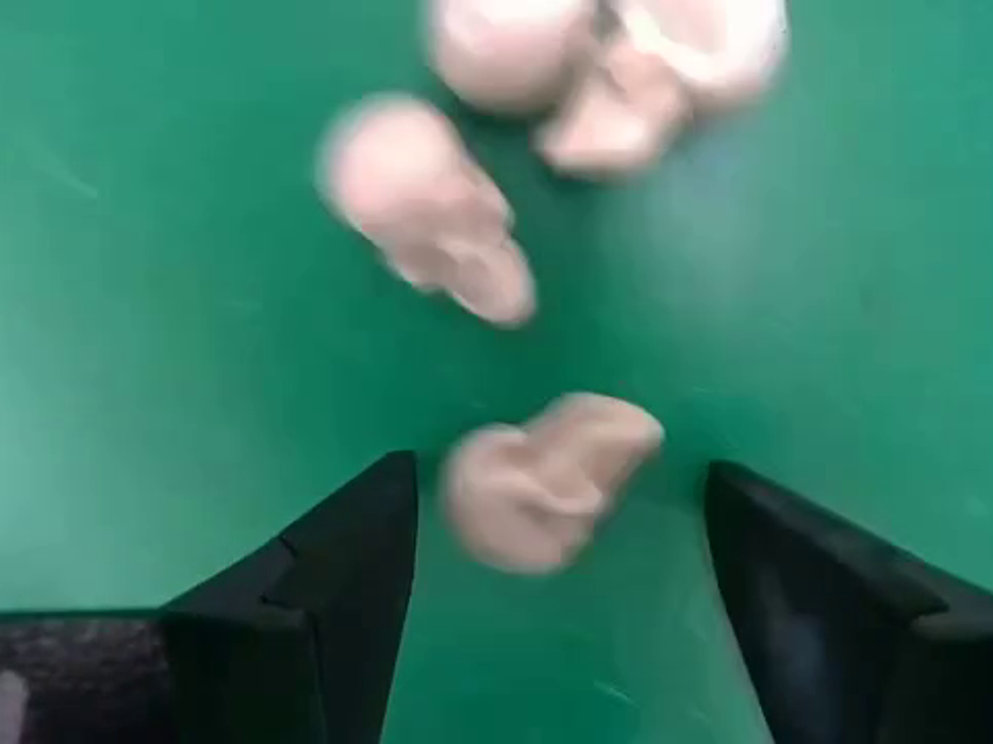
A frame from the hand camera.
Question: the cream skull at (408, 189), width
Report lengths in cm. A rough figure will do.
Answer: 2

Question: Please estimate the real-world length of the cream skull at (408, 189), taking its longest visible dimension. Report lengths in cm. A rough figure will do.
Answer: 4

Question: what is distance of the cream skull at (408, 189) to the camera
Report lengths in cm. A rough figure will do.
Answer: 9

